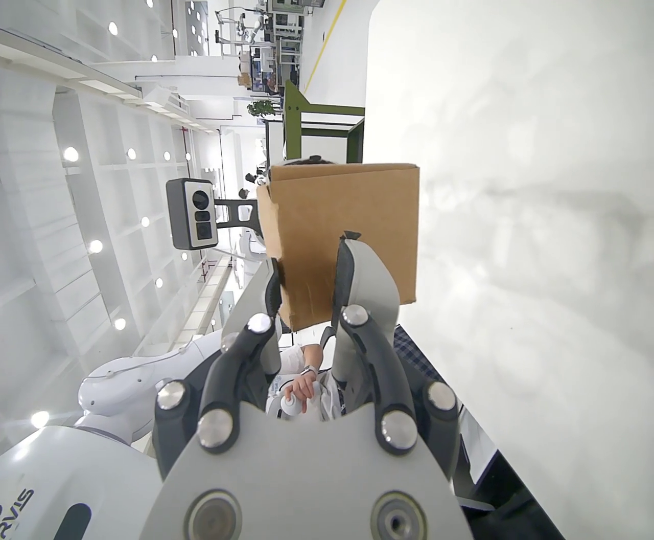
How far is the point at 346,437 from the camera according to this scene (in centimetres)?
5.7

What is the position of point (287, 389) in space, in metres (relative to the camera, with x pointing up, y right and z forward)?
(-0.416, -0.115, 0.785)

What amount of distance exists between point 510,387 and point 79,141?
599.2 cm

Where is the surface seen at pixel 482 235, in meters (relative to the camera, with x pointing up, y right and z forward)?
(0.030, 0.177, 0.263)

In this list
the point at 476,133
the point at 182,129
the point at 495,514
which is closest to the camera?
the point at 476,133

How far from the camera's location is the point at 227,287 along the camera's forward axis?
21.554 feet

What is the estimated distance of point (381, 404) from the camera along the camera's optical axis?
63 mm

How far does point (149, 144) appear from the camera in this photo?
535.5 centimetres

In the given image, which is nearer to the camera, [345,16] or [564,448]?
[564,448]

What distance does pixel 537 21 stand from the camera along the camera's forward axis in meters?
0.176

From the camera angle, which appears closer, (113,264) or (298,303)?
(298,303)

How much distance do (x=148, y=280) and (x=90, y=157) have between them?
253.8 centimetres

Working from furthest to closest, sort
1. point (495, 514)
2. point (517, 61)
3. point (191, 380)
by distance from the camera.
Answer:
point (495, 514) > point (517, 61) > point (191, 380)

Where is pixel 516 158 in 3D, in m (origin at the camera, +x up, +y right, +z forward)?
(0.097, 0.181, 0.215)

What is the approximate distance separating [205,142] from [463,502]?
25.037 ft

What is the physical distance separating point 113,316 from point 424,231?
566.1cm

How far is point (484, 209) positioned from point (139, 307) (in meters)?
6.167

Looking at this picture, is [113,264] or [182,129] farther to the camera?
[182,129]

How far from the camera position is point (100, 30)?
11.921 ft

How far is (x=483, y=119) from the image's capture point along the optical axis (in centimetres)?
24.7

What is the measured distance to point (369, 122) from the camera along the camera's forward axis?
53.8 centimetres

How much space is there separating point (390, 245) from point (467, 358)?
0.245 meters

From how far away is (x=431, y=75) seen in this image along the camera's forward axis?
31.8cm
